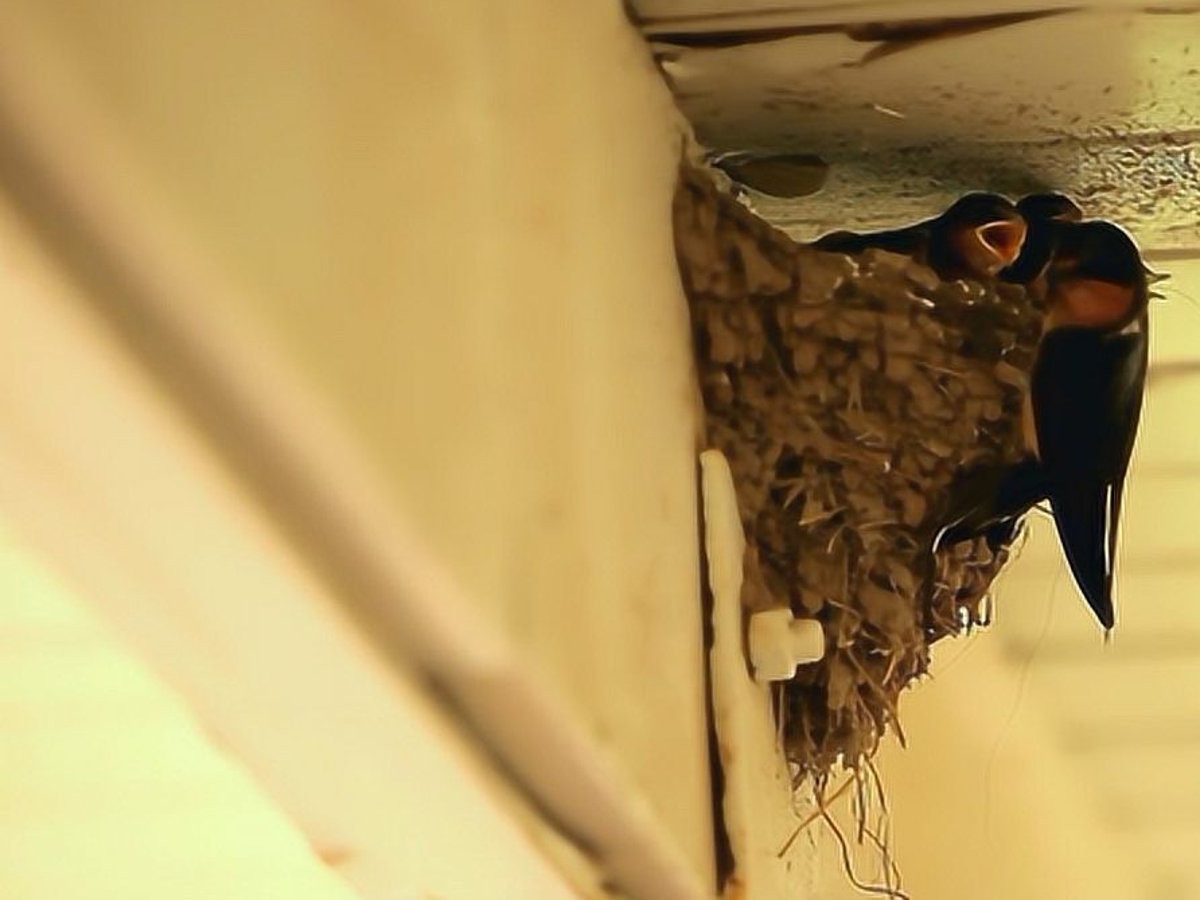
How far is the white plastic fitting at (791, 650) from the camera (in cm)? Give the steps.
Opposite edges: (747, 645), (826, 645)
Actual size ~ 2.8 cm
Size in pixels = 826 - 747 = 79 px
Focal length ~ 17440 px
Distance = focal length * actual size / size in pixels = 17440 * 2.8 / 79 = 618.1 cm
